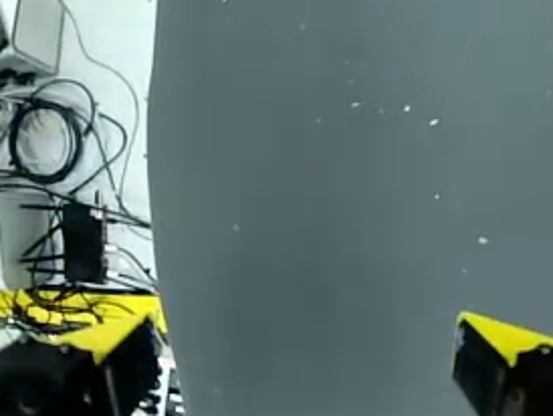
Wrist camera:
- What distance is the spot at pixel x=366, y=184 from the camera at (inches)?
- Estimated at 11.9 in.
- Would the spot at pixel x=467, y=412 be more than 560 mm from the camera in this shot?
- Nope
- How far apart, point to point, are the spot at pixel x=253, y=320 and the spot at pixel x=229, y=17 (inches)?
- roughly 9.3 in
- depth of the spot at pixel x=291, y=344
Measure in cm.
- Roughly 31.2 cm from the viewpoint.
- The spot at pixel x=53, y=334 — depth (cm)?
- 111.4 cm.
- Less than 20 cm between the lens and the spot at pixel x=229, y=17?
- Nope
